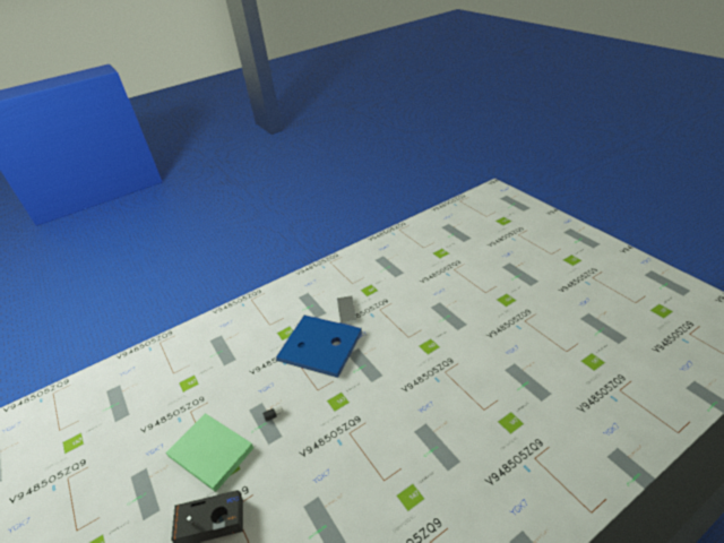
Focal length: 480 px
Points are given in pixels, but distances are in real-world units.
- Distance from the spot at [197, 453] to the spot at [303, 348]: 284 mm
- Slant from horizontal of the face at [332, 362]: 0 deg
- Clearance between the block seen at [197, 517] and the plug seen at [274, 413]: 142 mm
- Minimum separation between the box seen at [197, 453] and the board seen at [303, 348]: 172 mm
